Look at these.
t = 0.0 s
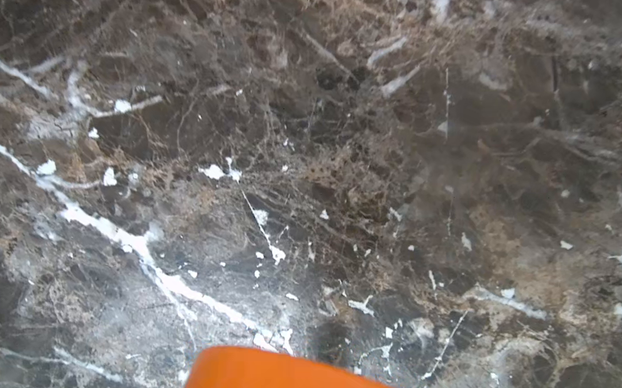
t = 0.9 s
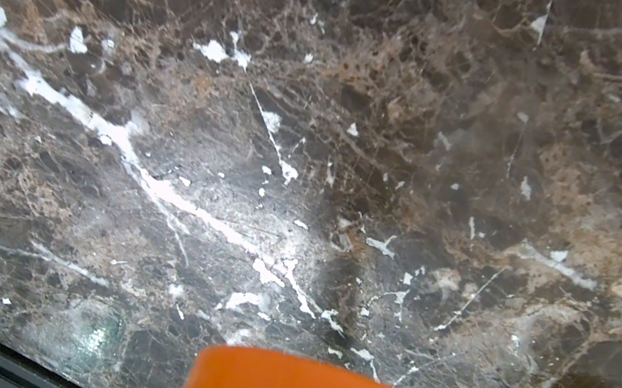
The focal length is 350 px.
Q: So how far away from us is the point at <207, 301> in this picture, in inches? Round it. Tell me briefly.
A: 8 inches.
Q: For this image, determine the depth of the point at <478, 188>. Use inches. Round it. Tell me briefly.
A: Maybe 6 inches.
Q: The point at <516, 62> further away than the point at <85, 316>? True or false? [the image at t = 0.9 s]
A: false
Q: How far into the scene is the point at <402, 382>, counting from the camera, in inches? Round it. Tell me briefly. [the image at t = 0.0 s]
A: Depth: 8 inches.
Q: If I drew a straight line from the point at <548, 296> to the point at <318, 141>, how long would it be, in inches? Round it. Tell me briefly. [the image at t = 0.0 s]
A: My estimate is 6 inches.
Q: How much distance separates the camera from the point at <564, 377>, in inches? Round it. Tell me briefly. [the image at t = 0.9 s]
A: 7 inches from the camera.
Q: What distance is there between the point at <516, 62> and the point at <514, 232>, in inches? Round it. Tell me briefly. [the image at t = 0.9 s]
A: About 3 inches apart.
